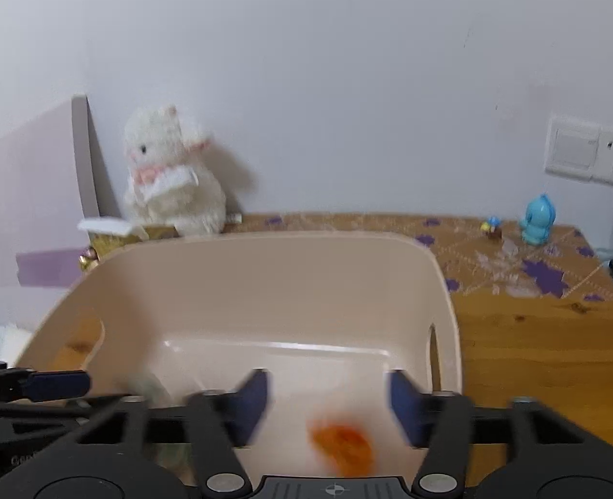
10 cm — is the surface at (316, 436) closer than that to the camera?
no
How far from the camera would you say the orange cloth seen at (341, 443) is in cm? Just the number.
23.0
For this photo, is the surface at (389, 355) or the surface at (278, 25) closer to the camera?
surface at (389, 355)
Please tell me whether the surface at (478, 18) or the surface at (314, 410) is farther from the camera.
surface at (478, 18)
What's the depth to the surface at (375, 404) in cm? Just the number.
26.0
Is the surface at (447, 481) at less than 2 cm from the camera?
no
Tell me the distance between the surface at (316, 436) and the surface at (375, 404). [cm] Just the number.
5.4
